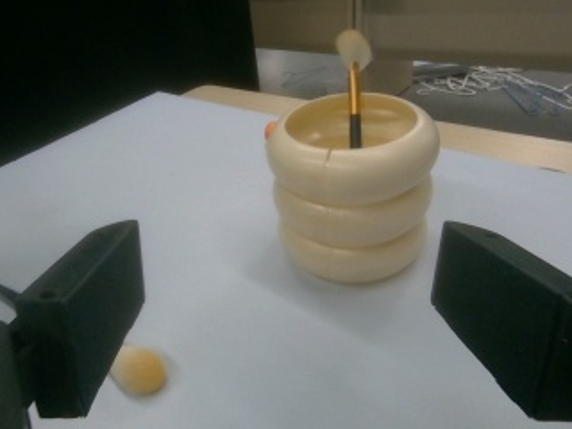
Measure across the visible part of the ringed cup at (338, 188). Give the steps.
Physical span ≈ 9.5 cm
Endpoints: (274, 188), (431, 188)
Span in the image = 431 - 274 = 157 px
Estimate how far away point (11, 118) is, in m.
0.77
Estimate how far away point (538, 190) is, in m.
0.31
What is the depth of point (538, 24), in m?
1.22
